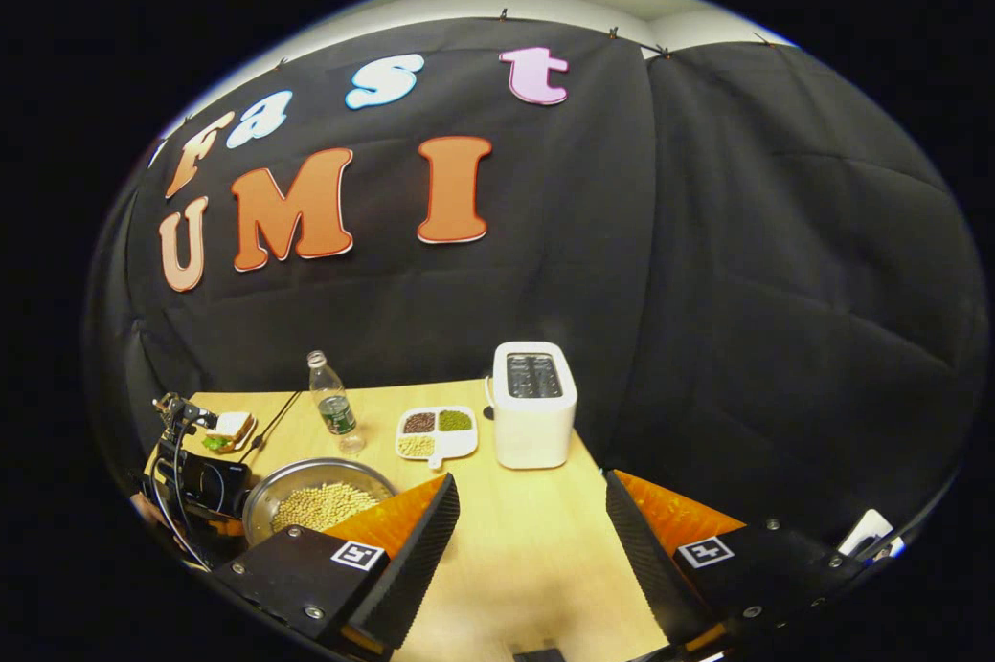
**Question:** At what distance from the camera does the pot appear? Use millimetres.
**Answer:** About 318 millimetres.

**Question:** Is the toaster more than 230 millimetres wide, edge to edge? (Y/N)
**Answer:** N.

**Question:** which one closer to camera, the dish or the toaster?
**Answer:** The toaster.

